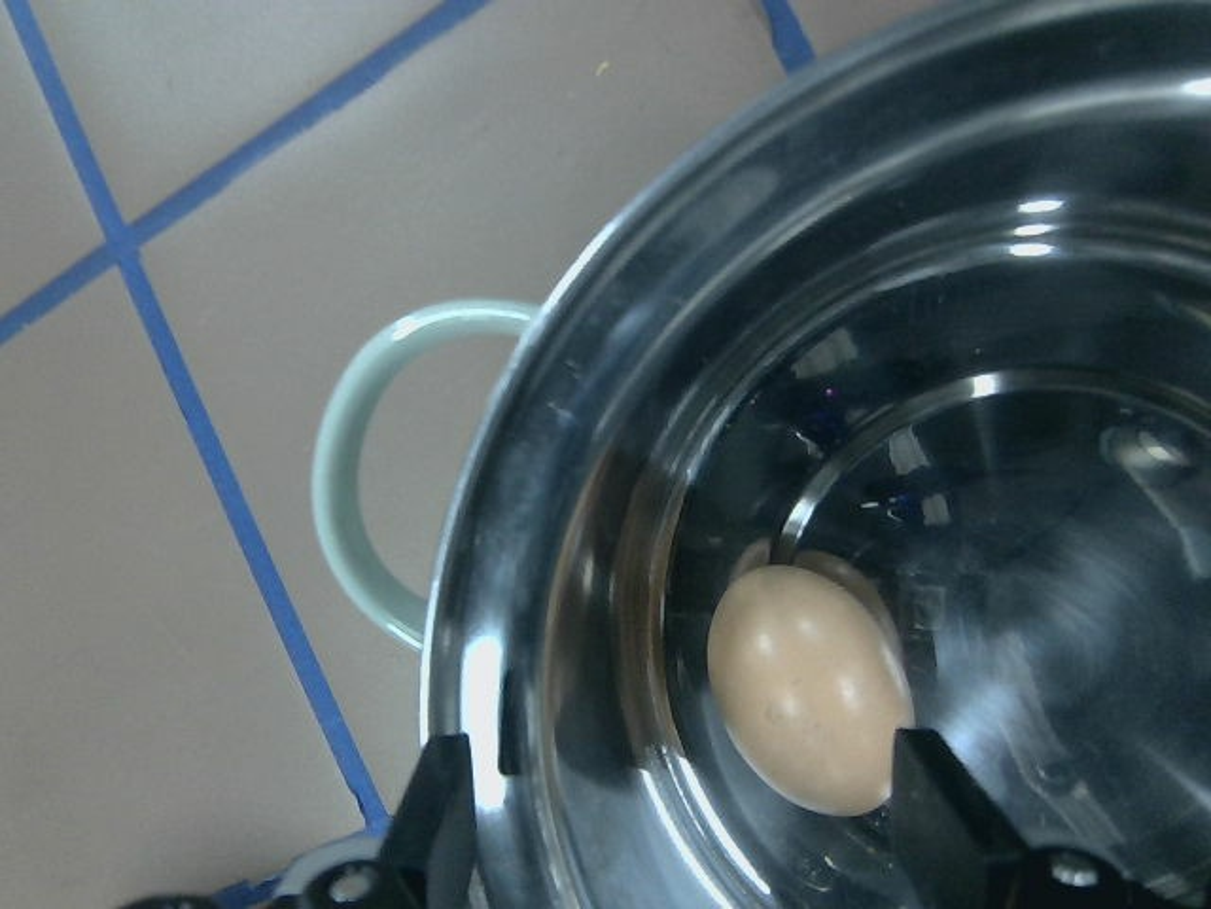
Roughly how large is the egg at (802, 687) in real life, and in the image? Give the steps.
Physical size ≈ 5.6 cm
Opposite edges: (707, 657), (911, 723)
Size in pixels = √((911 - 707)² + (723 - 657)²) = 214 px
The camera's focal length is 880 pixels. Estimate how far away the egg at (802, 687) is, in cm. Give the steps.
Depth = focal length × physical size / size in pixels = 880 × 5.6 / 214 = 23.0 cm
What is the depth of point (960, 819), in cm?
12.5
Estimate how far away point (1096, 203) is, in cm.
16.9
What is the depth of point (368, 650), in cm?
32.0
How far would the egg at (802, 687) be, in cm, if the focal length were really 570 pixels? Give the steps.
Depth = focal length × physical size / size in pixels = 570 × 5.6 / 214 = 14.9 cm
